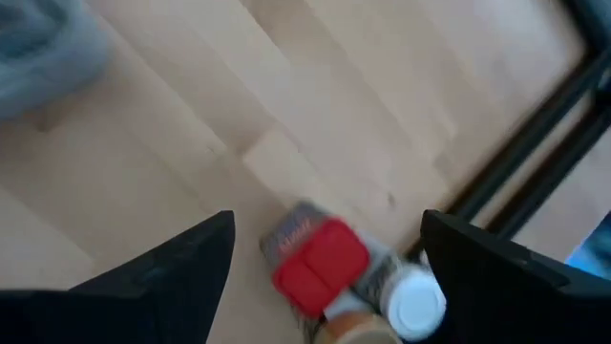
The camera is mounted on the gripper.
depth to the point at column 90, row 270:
26 cm
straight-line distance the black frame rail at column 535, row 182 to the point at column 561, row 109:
9 cm
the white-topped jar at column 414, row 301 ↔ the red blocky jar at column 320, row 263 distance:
7 cm
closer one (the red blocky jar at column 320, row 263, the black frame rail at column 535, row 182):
the red blocky jar
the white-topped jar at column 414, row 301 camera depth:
22 cm
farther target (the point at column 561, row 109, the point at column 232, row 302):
the point at column 561, row 109
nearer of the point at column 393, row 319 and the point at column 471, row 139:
the point at column 393, row 319
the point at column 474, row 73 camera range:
33 cm
